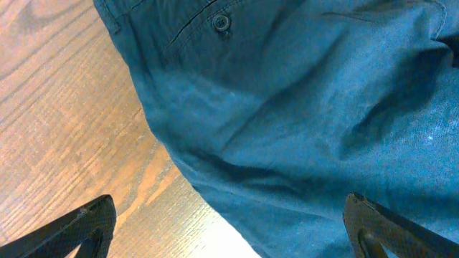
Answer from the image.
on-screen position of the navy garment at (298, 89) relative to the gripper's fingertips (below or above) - above
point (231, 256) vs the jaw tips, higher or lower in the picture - lower
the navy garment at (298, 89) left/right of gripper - right
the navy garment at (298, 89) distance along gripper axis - 10.6 cm
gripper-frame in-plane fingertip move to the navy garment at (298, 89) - right: 5.5 cm; up: 2.3 cm
